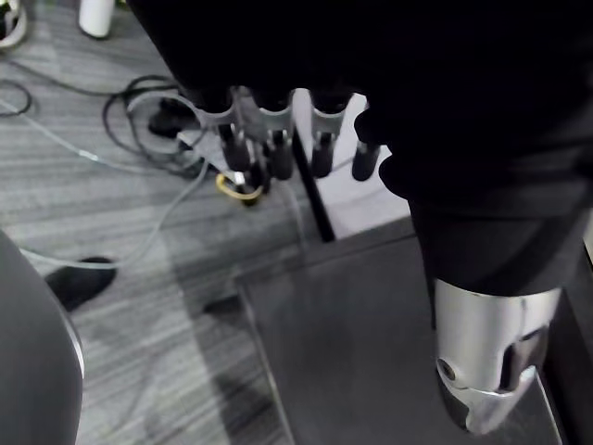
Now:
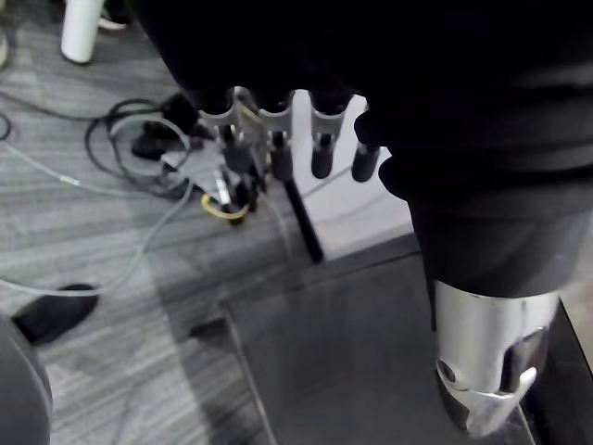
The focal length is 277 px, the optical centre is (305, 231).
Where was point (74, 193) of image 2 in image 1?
[93, 168]
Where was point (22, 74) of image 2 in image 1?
[41, 48]
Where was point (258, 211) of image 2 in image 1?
[271, 193]
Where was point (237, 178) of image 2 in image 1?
[252, 158]
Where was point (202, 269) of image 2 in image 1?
[216, 248]
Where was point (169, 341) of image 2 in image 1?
[183, 316]
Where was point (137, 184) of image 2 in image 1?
[154, 161]
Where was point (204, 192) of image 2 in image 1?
[219, 172]
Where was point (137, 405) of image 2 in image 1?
[153, 375]
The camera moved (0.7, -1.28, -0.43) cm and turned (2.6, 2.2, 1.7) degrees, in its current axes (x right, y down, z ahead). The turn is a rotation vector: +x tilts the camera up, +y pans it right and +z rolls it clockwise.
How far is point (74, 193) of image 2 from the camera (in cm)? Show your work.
In image 1: (93, 168)
Lens distortion: small
With the camera's turn undone = (93, 168) rotated by (-2.6, -2.2, -1.7) degrees = (76, 186)
Shift in y = 186 − 193 = -7 px, too small to triangulate
Estimated depth ≈ 54.4 cm
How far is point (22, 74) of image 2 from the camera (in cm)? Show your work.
In image 1: (41, 48)
Lens distortion: too large to triangulate
Estimated depth ≈ 54.5 cm
